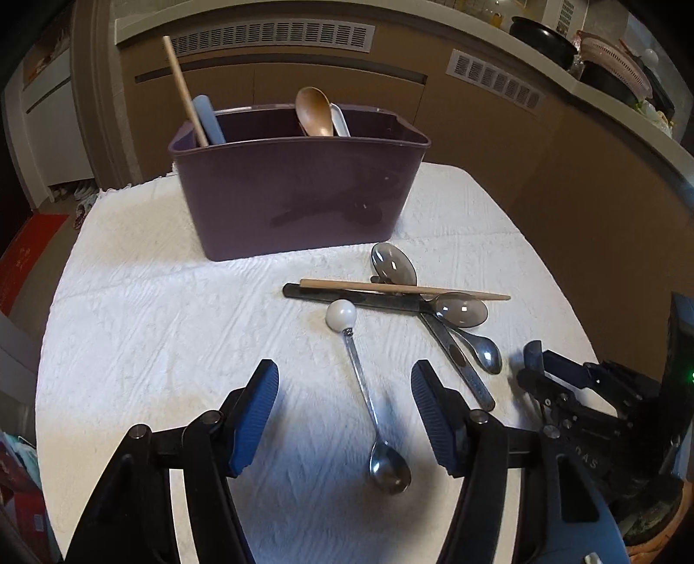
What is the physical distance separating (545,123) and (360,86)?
544 millimetres

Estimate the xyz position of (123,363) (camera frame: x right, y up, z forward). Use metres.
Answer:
(-0.168, -0.051, 0.144)

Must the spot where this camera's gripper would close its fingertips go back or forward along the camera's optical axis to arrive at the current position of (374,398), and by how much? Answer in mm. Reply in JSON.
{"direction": "forward", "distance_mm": 38}

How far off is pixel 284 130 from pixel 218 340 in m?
0.182

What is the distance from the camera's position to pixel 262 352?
174 millimetres

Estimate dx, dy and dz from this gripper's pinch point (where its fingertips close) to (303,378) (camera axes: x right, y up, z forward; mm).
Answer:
(-28, -20, 39)

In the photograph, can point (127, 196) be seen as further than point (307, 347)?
Yes

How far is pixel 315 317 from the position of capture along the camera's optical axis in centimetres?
19.7

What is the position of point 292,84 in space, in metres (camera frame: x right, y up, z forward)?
(-0.139, 0.551, 0.530)

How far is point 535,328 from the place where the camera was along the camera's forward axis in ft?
0.746

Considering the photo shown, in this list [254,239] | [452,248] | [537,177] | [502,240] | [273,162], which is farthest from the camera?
[537,177]

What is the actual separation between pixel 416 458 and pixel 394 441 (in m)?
0.020

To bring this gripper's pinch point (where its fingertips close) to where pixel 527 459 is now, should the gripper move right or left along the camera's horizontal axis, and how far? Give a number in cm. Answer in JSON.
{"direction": "right", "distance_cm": 5.5}

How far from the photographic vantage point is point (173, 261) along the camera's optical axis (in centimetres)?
20.3

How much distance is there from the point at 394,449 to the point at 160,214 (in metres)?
0.315

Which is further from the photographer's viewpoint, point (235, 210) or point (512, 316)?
point (512, 316)

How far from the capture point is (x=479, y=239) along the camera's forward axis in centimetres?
28.8

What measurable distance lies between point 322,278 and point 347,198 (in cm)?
6.8

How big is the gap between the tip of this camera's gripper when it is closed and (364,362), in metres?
0.055

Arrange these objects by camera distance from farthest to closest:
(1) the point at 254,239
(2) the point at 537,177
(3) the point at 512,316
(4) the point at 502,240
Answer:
(2) the point at 537,177 → (4) the point at 502,240 → (3) the point at 512,316 → (1) the point at 254,239

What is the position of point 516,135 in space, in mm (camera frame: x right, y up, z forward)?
(494, 461, 551)

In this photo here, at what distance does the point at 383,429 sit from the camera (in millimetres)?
157

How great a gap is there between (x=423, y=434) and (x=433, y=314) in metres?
0.093

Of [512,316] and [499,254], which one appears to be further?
[499,254]

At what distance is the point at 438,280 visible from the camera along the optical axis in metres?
0.238

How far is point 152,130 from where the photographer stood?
0.601 m

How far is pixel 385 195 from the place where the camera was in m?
0.205
